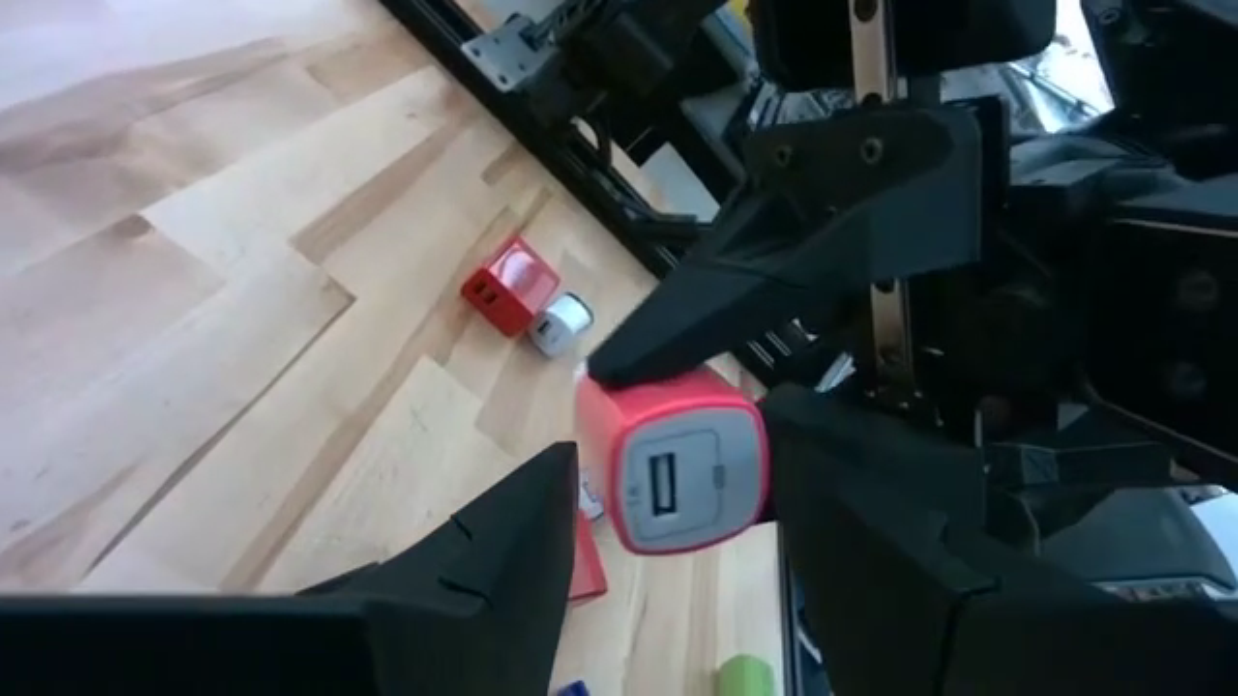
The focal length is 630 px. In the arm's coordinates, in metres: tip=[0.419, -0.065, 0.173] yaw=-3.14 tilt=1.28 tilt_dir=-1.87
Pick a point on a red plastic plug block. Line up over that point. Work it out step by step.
Red plastic plug block: at (509, 289)
Going straight down, the gripper lands at: (682, 463)
Offset right in the image ≈ 0.046 m (measured parallel to the ground, though from here the point appears left of the landing spot)
Offset up in the image ≈ 0.239 m
Image right, in the arm's axes = (cos(yaw), sin(yaw)) = (cos(-3.14), sin(-3.14)) = (-1.000, -0.002)
Image up, in the arm's axes = (-sin(yaw), cos(yaw)) = (0.002, -1.000)
Move = offset right × image right + offset up × image up = 0.046 × (-1.000, -0.002) + 0.239 × (0.002, -1.000) = (-0.046, -0.239) m
Target = tip + move = (0.419, -0.065) + (-0.046, -0.239) = (0.373, -0.304) m
Length of the move = √((-0.046)² + (-0.239)²) = 0.243 m
Lined up already (within 0.02 m)? 0.243 ≥ 0.02, so no
